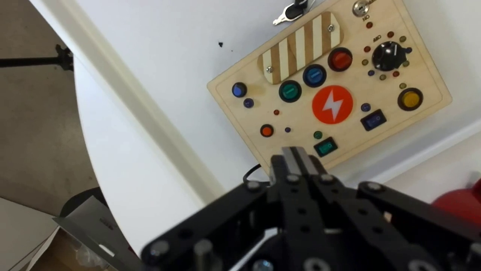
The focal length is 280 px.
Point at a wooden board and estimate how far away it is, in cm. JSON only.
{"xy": [371, 90], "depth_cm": 27.1}
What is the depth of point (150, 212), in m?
0.39
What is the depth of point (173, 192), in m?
0.37
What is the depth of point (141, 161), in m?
0.36
